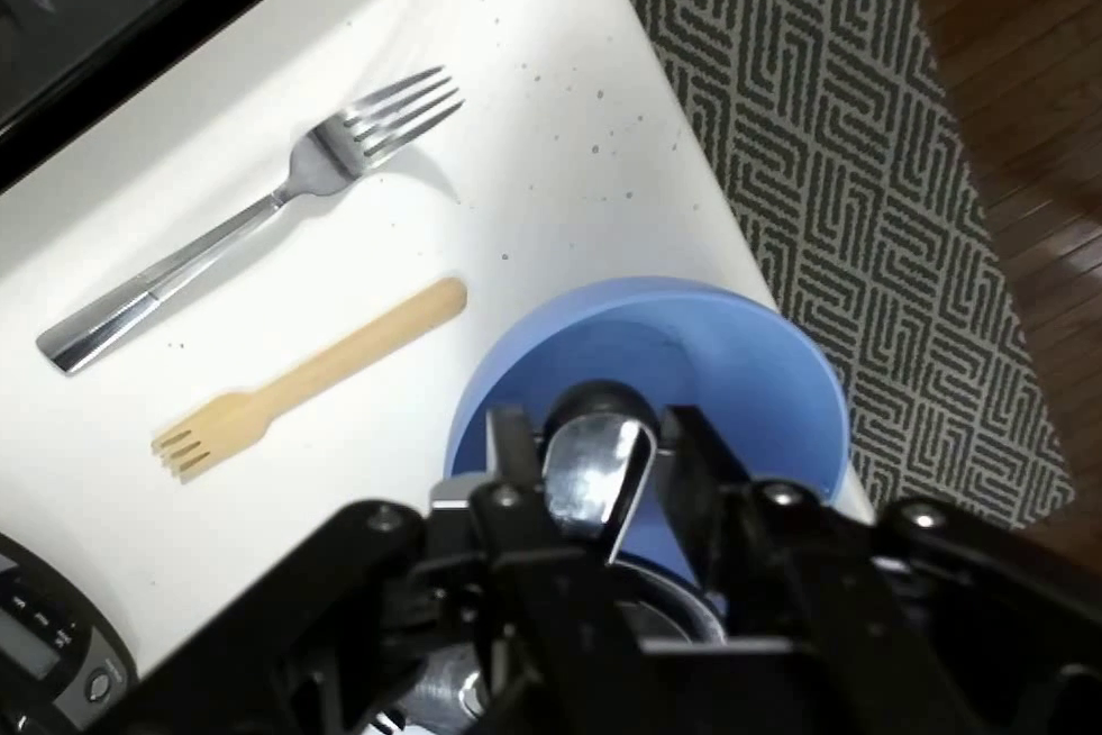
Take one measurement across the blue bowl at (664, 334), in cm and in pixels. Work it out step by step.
Actual size ≈ 14.8 cm
Edges: (478, 370), (843, 395)
Apparent size = sqrt((843 - 478)^2 + (395 - 370)^2) = 366 px
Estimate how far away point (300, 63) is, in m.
0.312
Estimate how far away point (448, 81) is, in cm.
32.1
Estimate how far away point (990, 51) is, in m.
1.311
